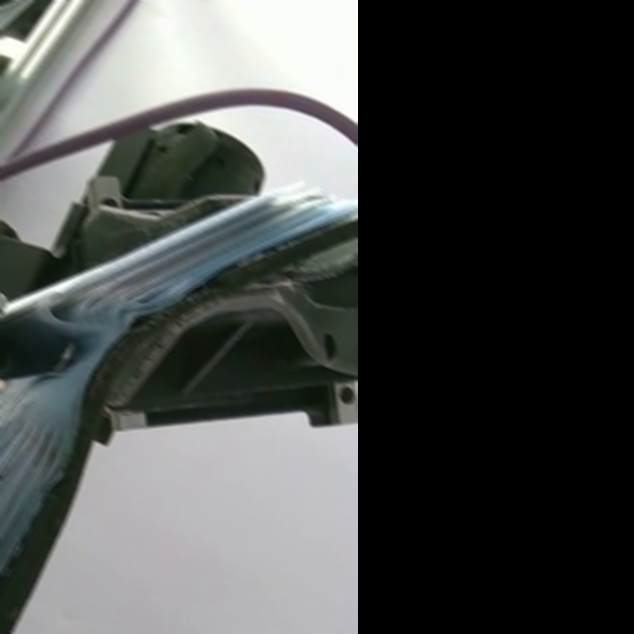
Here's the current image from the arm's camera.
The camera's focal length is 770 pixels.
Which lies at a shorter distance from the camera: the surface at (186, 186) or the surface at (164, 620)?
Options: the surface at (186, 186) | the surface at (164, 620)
the surface at (186, 186)
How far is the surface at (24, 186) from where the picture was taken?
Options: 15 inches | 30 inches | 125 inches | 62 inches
30 inches
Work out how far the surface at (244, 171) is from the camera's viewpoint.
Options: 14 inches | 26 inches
14 inches
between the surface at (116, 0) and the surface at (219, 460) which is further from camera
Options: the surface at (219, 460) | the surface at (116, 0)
the surface at (116, 0)
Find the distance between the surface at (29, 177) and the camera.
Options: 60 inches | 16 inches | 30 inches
30 inches
